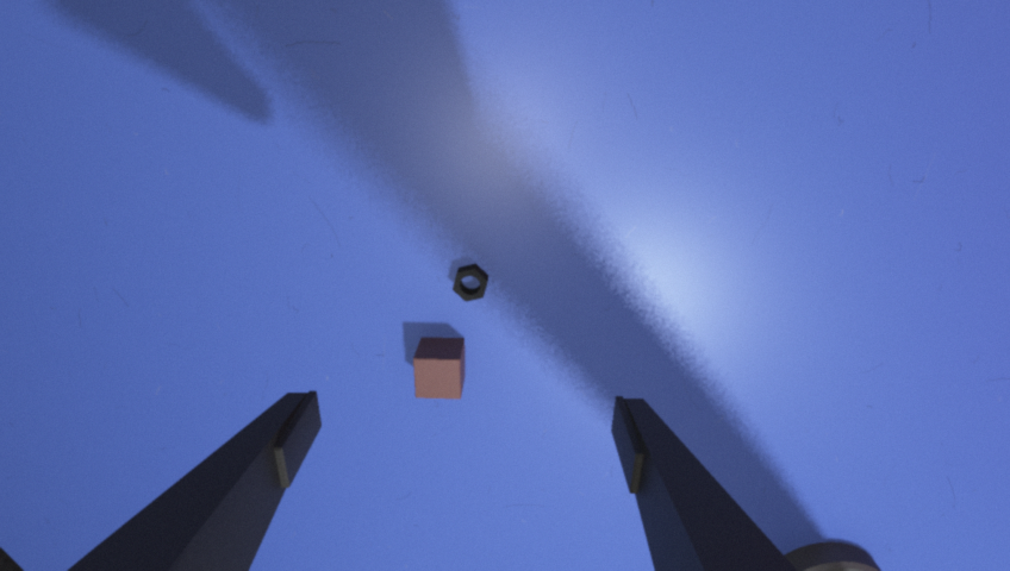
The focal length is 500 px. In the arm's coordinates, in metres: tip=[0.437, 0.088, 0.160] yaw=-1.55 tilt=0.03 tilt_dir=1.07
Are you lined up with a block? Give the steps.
Block: pixel (440, 368)
Going straight down, the gripper lands at: (492, 250)
Offset right in the image ≈ -0.029 m
Offset up in the image ≈ -0.065 m
Image right, in the arm's axes = (cos(yaw), sin(yaw)) = (cos(-1.55), sin(-1.55)) = (0.021, -1.000)
Image up, in the arm's axes = (-sin(yaw), cos(yaw)) = (1.000, 0.021)
Move = offset right × image right + offset up × image up = -0.029 × (0.021, -1.000) + (-0.065) × (1.000, 0.021) = (-0.066, 0.028) m
Goal = tip + move = (0.437, 0.088) + (-0.066, 0.028) = (0.371, 0.116) m
Distance to move = √((-0.066)² + 0.028²) = 0.072 m
Lined up (within 0.02 m)? 0.072 ≥ 0.02, so no
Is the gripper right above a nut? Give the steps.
Nut: pixel (468, 292)
Going straight down, the gripper lands at: (492, 250)
Offset right in the image ≈ -0.014 m
Offset up in the image ≈ -0.025 m
Image right, in the arm's axes = (cos(yaw), sin(yaw)) = (cos(-1.55), sin(-1.55)) = (0.021, -1.000)
Image up, in the arm's axes = (-sin(yaw), cos(yaw)) = (1.000, 0.021)
Move = offset right × image right + offset up × image up = -0.014 × (0.021, -1.000) + (-0.025) × (1.000, 0.021) = (-0.025, 0.013) m
Goal = tip + move = (0.437, 0.088) + (-0.025, 0.013) = (0.412, 0.101) m
Distance to move = √((-0.025)² + 0.013²) = 0.028 m
Lined up (within 0.02 m)? 0.028 ≥ 0.02, so no
